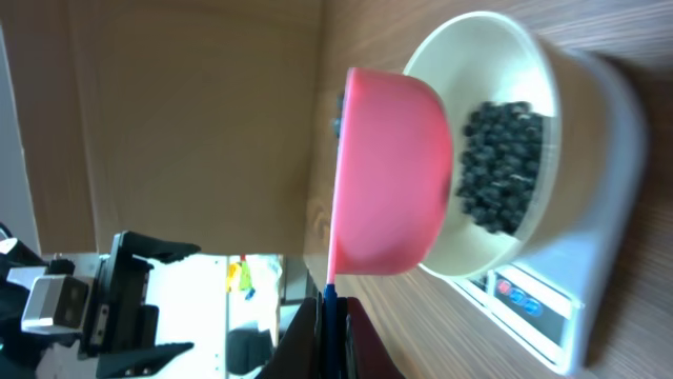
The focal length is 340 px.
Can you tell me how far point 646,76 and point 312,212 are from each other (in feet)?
2.702

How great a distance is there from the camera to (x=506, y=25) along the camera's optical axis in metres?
0.172

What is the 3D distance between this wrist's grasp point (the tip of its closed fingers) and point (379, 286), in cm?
47.8

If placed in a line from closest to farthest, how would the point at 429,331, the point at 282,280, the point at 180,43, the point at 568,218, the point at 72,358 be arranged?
the point at 568,218 → the point at 72,358 → the point at 429,331 → the point at 180,43 → the point at 282,280

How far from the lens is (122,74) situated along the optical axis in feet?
2.714

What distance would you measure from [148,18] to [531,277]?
945 mm

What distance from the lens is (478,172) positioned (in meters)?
0.254

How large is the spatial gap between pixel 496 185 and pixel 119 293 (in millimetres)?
360

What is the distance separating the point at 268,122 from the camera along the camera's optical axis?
0.951 m

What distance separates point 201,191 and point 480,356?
0.818 meters

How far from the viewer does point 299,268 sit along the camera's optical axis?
98.40 inches

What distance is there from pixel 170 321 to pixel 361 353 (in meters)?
2.621

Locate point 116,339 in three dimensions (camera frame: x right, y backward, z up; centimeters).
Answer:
(-20.9, -32.6, -14.6)

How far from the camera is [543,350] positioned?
24.4cm

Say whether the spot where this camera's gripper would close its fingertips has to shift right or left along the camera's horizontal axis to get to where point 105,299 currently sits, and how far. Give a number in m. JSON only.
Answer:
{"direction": "left", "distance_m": 0.218}

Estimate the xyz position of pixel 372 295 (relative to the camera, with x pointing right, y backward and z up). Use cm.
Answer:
(6.7, -57.3, -17.9)

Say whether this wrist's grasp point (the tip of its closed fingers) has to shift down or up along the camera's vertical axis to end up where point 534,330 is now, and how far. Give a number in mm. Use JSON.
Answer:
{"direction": "down", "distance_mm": 70}

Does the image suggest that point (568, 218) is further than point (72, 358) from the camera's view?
No

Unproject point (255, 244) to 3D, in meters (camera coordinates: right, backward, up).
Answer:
(-0.238, -1.042, -0.171)

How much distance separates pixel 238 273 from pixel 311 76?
1.535 metres

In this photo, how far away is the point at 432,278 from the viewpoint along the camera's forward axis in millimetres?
408

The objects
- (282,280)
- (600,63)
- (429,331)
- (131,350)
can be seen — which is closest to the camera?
(600,63)

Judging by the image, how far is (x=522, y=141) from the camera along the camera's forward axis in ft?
0.722

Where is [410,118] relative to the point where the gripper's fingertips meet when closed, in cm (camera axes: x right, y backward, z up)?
(2.2, 0.0, 5.4)

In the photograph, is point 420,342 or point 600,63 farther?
point 420,342

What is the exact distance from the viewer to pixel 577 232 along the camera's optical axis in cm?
21.5
